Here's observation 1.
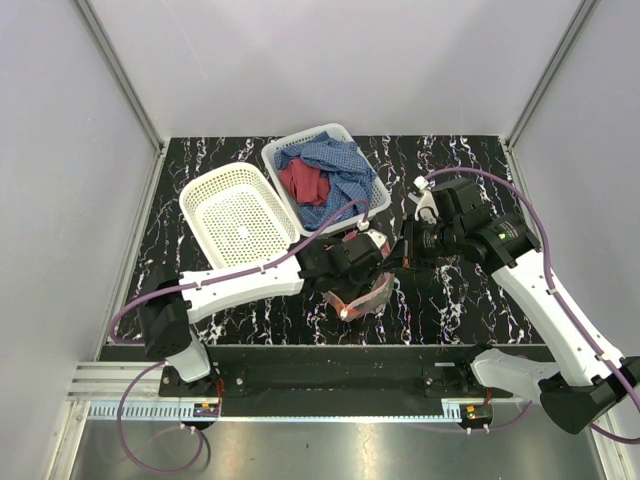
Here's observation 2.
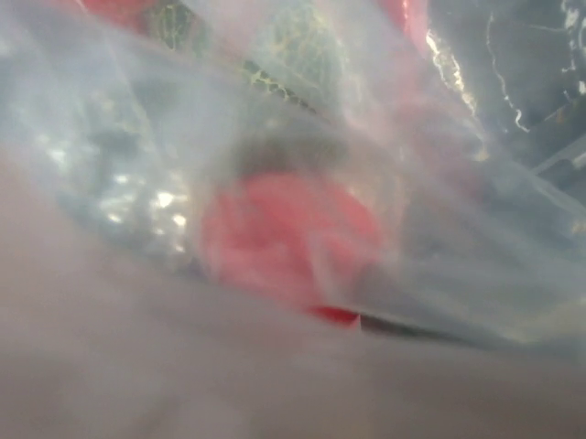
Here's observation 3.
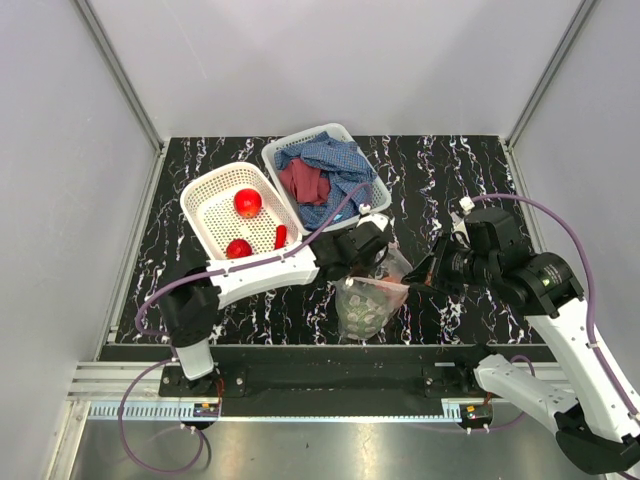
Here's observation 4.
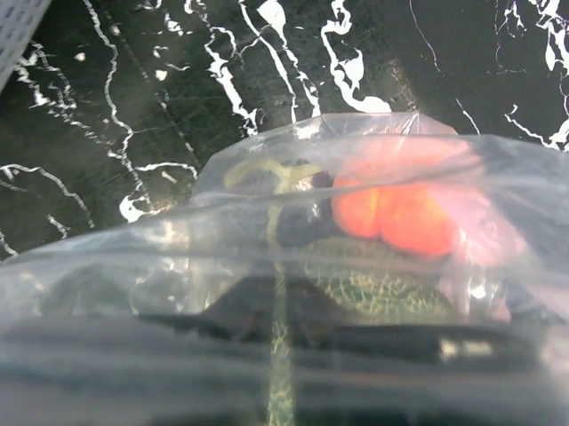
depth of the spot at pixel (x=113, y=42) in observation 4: 21.2 cm
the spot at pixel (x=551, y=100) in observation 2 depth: 25.9 cm
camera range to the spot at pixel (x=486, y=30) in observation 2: 23.8 cm
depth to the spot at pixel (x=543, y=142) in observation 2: 27.2 cm
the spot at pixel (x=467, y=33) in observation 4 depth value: 22.9 cm
